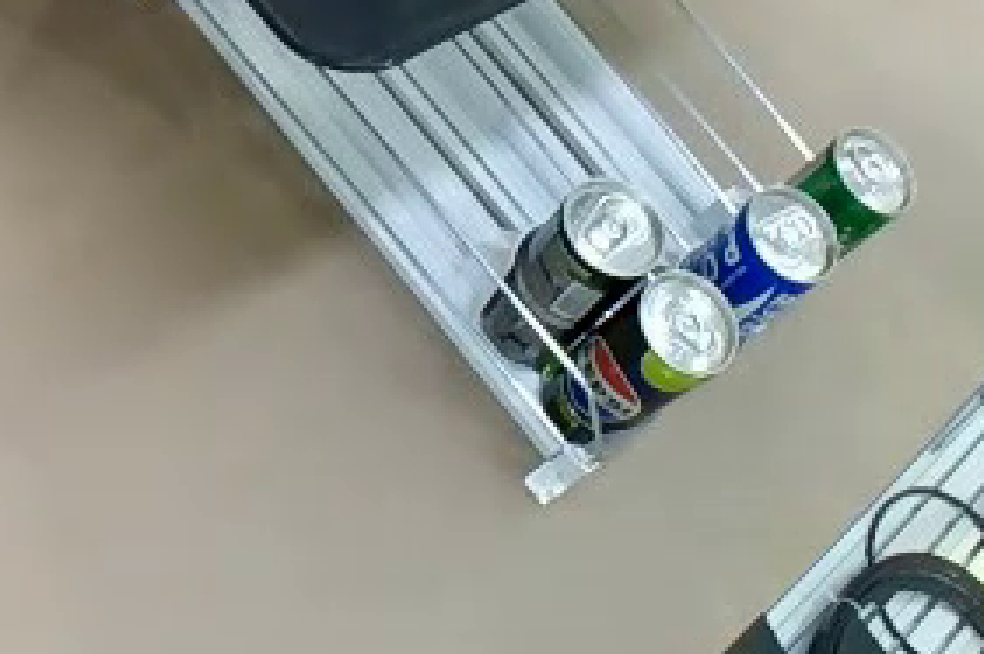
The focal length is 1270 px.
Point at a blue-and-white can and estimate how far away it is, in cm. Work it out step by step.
Position in the image: (772, 253)
Opposite edges: (723, 292), (820, 211)
Span in pixels = √((820 - 723)² + (292 - 211)²) = 126 px
Physical span ≈ 6.2 cm
Distance from the camera = focal length × physical span / span in pixels = 1270 × 6.2 / 126 = 62.5 cm
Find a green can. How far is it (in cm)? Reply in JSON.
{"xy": [866, 183], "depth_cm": 61.1}
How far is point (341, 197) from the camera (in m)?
0.667
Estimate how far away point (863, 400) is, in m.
0.755
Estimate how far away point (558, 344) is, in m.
0.614
